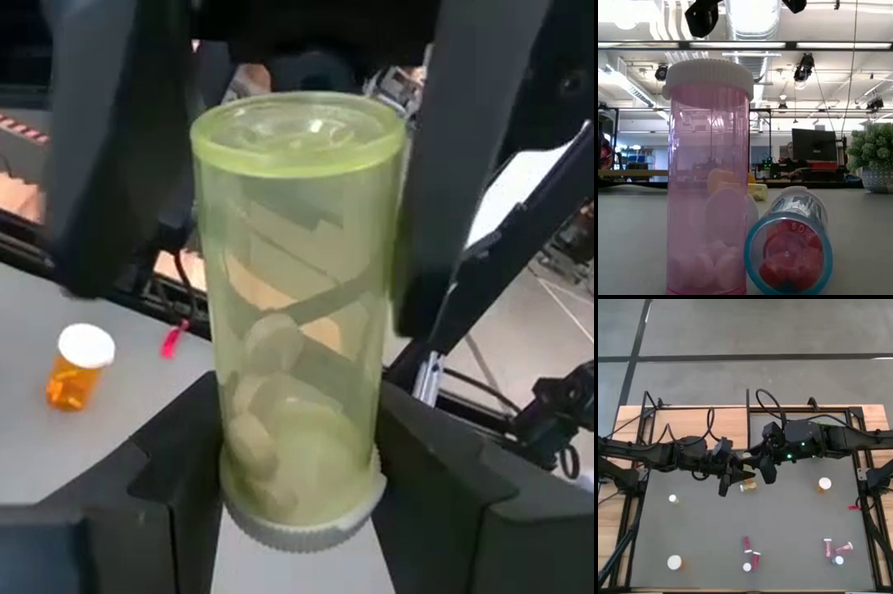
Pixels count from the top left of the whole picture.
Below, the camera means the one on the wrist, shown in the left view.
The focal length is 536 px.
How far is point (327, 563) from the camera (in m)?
0.46
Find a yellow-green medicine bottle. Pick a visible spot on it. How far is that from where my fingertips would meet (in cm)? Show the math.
Where the fingertips would meet: at (291, 395), depth ≈ 11.0 cm
Yellow-green medicine bottle: at (297, 297), depth ≈ 6.5 cm
Ahead = object depth - fingertip depth = 6.5 - 11.0 = -4.5 cm
Right of the fingertips ≈ -0.3 cm
Down from the fingertips ≈ -2.0 cm
Distance = √(ahead² + right² + down²) = √((-4.5)² + (-0.3)² + (-2.0)²) = 4.9 cm
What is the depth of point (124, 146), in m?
0.07
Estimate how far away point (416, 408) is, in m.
0.09
